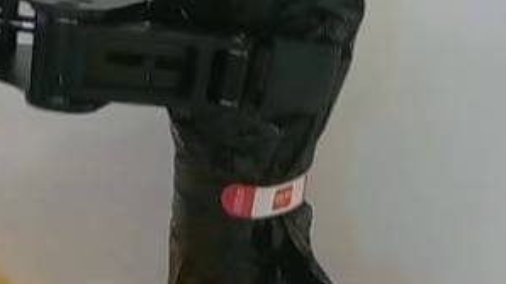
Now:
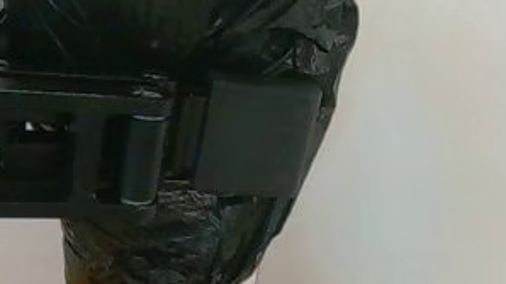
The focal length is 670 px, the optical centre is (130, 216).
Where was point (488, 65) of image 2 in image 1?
[482, 58]
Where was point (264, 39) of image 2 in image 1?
[306, 16]
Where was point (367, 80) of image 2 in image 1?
[394, 71]
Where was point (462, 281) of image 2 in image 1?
[463, 223]
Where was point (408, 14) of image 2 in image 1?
[425, 21]
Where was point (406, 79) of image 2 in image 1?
[423, 69]
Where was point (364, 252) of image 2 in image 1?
[390, 202]
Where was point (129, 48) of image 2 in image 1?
[225, 23]
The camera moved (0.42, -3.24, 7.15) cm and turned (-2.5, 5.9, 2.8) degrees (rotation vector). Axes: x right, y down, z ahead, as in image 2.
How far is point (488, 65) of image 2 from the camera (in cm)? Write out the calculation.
In image 1: (482, 58)
Lens distortion: small
With the camera's turn undone = (482, 58) rotated by (2.5, -5.9, -2.8) degrees = (393, 20)
Disparity in x = 393 - 488 = -95 px
Pixels from centre = 393 - 130 = 263 px
Depth = (focal length * move right - pixels from centre * move ahead) / disparity = (670 * 0.42 - 263 * 7.15) / (-95) = (281.4 - 1880.45) / (-95) = -1599.05 / (-95) = 16.8 cm
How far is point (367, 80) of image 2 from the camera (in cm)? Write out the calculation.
In image 1: (394, 71)
Lens distortion: small
With the camera's turn undone = (394, 71) rotated by (2.5, -5.9, -2.8) degrees = (312, 35)
Disparity in x = 312 - 367 = -55 px
Pixels from centre = 312 - 130 = 182 px
Depth = (focal length * move right - pixels from centre * move ahead) / disparity = (670 * 0.42 - 182 * 7.15) / (-55) = (281.4 - 1301.3) / (-55) = -1019.9 / (-55) = 18.5 cm
